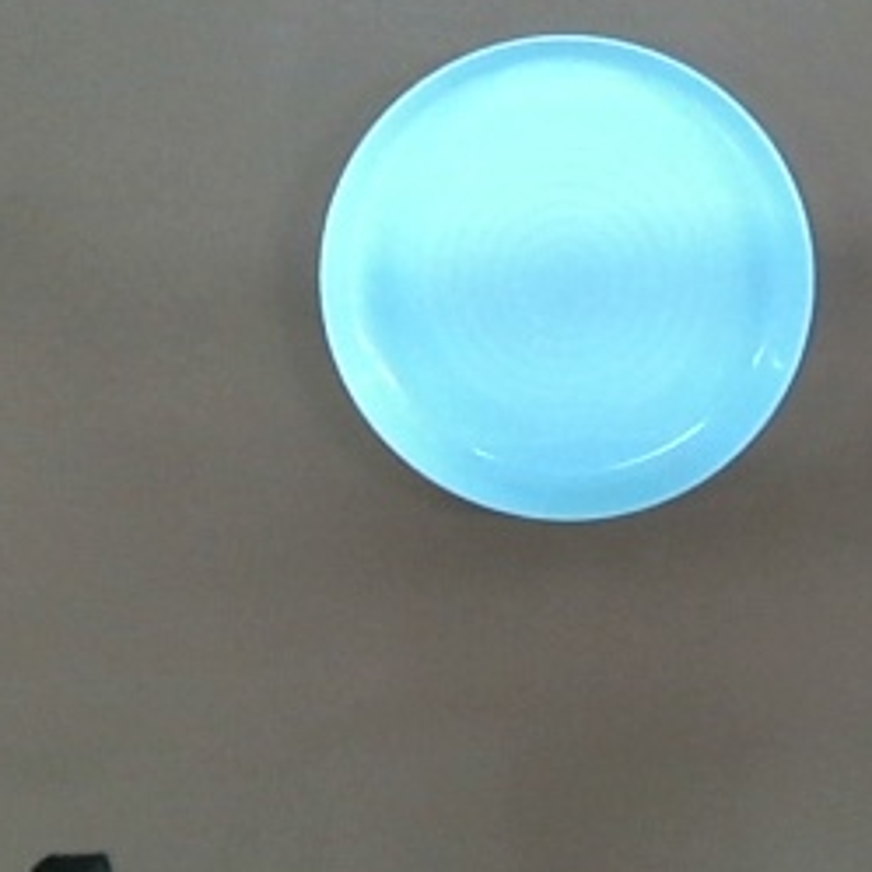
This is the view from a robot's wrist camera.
Question: Looking at the picture, what's the actual width of the light blue plate at pixel 562,260? (in centimeters) Reply in plain English.
Answer: roughly 18.4 cm

Question: Tell me the distance from the viewpoint to the light blue plate at pixel 562,260. (in centimeters) Reply in plain English.
Answer: Close to 51.7 cm.

